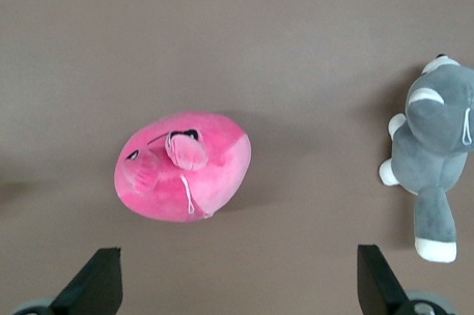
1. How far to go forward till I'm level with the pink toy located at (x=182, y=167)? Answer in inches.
approximately 11.3 inches
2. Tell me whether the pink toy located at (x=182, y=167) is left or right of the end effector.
left
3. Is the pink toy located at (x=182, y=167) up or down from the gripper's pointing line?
down
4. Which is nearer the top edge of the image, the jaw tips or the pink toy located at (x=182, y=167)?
the pink toy located at (x=182, y=167)
